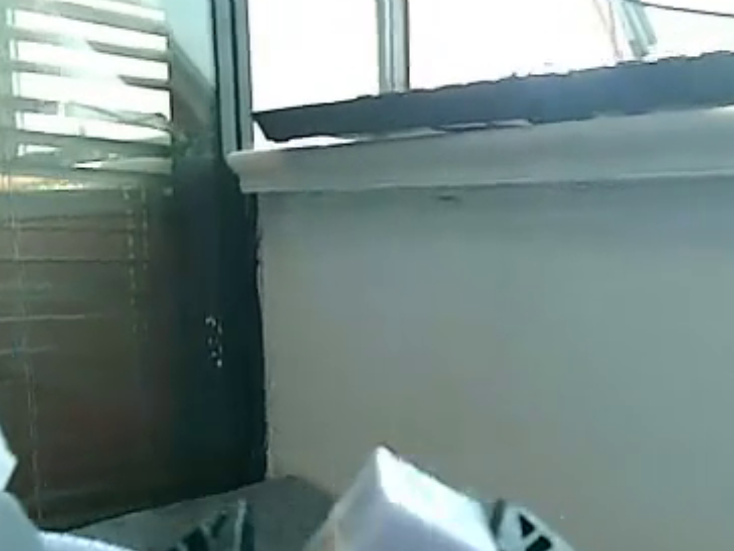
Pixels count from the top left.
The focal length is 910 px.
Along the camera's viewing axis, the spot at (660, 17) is 38 inches out.
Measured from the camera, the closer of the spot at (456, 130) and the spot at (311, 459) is the spot at (456, 130).
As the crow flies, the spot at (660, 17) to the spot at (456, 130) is 21 inches.
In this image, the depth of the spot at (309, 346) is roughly 27 inches.
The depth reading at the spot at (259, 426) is 29 inches.
